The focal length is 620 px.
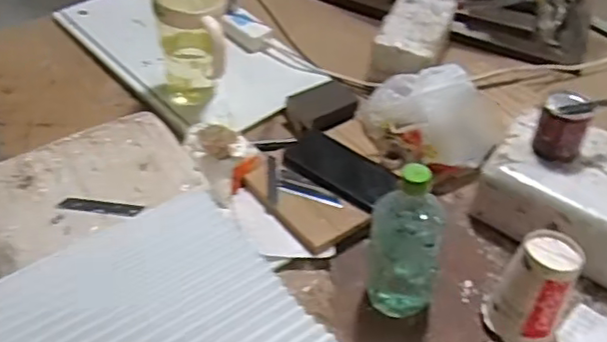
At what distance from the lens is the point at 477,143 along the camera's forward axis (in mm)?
897

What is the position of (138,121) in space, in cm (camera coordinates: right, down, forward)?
(-22.8, -6.8, 85.2)

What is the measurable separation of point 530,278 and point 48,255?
0.525 meters

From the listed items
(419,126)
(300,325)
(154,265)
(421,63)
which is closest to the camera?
(300,325)

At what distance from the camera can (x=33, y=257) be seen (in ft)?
2.216

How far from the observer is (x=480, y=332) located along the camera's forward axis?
731mm

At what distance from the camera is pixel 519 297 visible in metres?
0.679

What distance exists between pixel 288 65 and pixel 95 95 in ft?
1.096

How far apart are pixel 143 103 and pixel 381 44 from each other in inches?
15.91

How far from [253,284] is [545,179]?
41.0cm

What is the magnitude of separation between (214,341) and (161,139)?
0.316 metres

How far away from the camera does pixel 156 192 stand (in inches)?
29.53

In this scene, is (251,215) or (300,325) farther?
(251,215)

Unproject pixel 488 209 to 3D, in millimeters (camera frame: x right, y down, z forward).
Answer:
(252, 52, 839)

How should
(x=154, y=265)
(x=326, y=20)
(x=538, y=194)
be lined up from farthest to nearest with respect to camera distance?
(x=326, y=20) → (x=538, y=194) → (x=154, y=265)

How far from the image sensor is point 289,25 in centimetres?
125.8

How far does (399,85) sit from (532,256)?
14.91 inches

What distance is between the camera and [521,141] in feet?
2.752

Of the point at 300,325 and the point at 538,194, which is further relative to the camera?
the point at 538,194

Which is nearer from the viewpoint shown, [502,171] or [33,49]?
[502,171]

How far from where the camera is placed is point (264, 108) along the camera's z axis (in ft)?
3.524

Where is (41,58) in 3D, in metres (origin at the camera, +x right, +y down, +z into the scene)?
(-0.452, -0.194, 1.063)

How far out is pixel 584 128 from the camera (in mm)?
807
